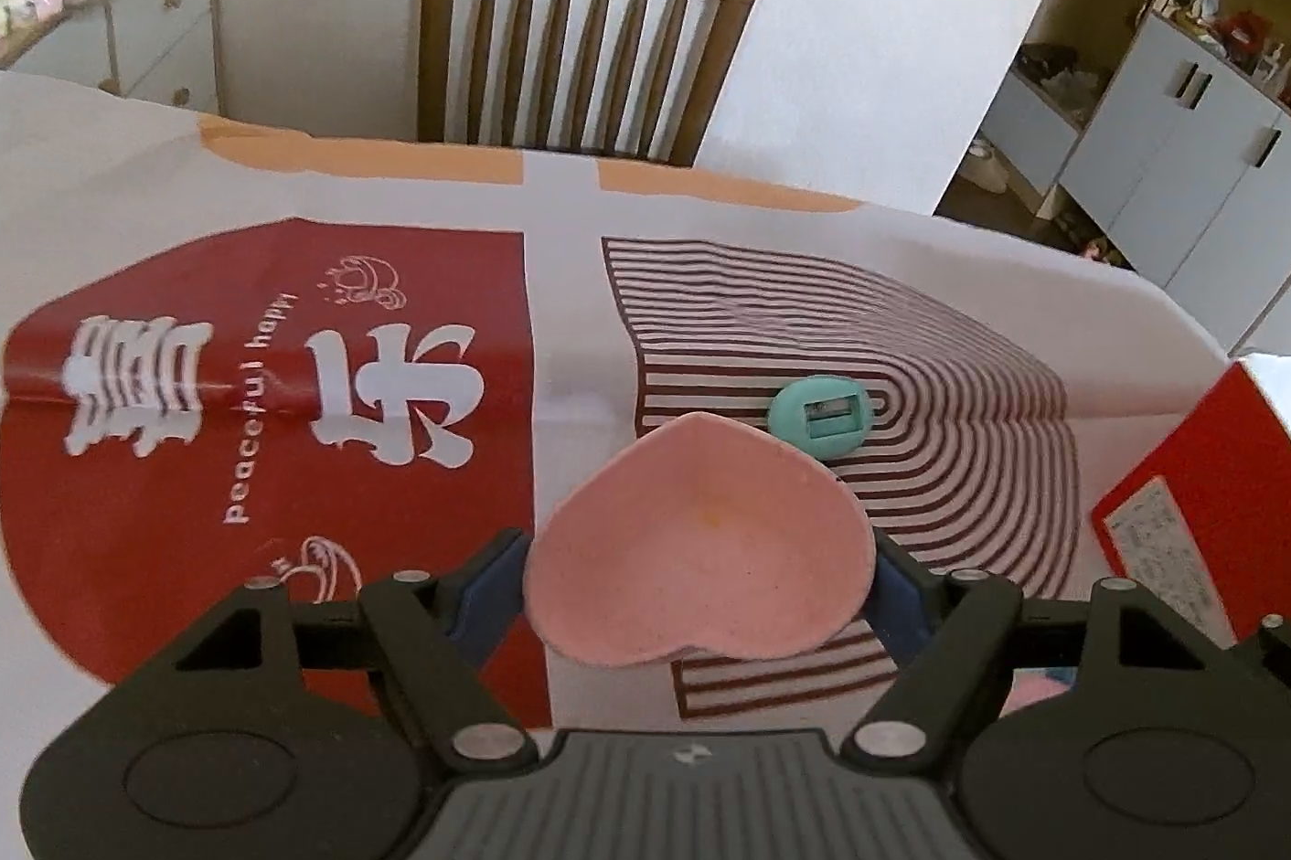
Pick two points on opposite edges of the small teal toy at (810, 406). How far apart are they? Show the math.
True size ≈ 3.6 cm
Endpoints: (781, 390), (866, 436)
Size in pixels = √((866 - 781)² + (436 - 390)²) = 97 px
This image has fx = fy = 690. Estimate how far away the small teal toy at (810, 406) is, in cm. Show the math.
Distance = focal length × true size / size in pixels = 690 × 3.6 / 97 = 25.6 cm
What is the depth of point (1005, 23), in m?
0.972
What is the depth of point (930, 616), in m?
0.103
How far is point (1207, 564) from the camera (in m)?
0.208
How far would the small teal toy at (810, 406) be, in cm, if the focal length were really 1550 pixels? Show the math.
Distance = focal length × true size / size in pixels = 1550 × 3.6 / 97 = 57.5 cm
